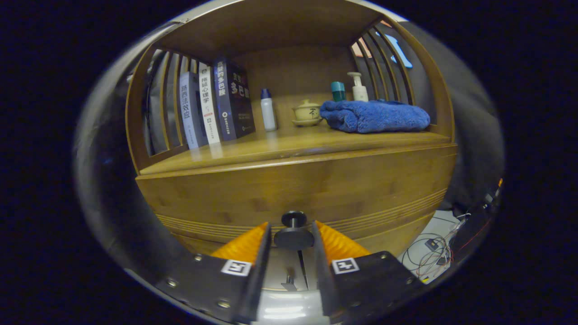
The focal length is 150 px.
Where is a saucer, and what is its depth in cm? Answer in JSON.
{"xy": [305, 122], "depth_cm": 36.0}
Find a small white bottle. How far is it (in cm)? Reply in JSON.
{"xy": [269, 123], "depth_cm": 37.6}
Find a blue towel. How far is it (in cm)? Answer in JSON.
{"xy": [358, 116], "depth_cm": 17.1}
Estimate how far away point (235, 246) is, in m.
0.09
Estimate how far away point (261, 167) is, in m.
0.14
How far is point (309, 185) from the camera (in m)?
0.15
